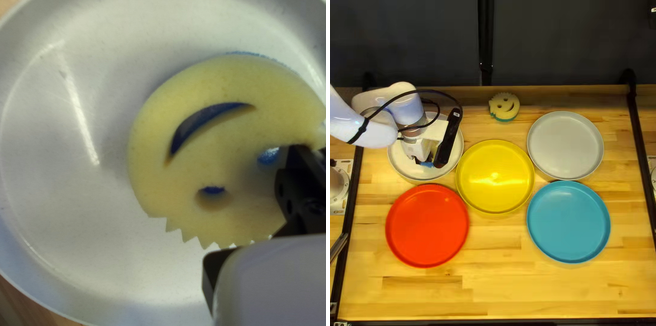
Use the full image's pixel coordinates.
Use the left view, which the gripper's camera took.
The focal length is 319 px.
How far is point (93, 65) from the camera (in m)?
0.175
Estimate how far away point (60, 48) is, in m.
0.169
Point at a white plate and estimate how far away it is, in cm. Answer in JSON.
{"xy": [35, 139], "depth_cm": 18.9}
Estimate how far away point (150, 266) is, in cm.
24.0
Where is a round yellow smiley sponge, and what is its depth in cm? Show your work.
Location: (203, 144)
Edge pixels: (175, 229), (272, 62)
Size in the image = √((272 − 175)² + (229 − 62)²) = 193 px
Real size ≈ 9.5 cm
Depth = focal length × real size ÷ size in the image = 319 × 9.5 ÷ 193 = 15.7 cm
